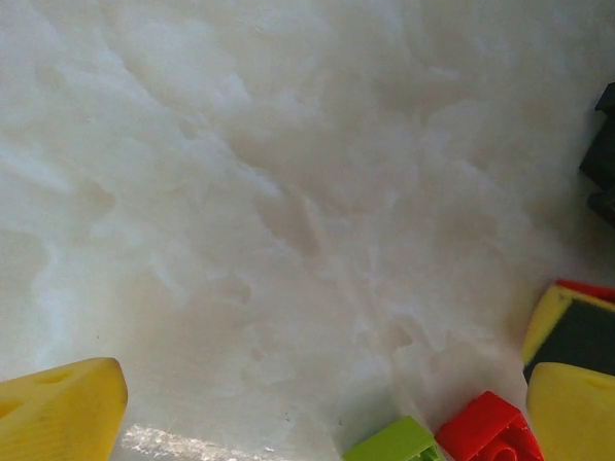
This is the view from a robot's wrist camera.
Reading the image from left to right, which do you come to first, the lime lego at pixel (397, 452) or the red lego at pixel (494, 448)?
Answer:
the lime lego
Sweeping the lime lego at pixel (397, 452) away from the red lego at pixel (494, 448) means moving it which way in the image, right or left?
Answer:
left
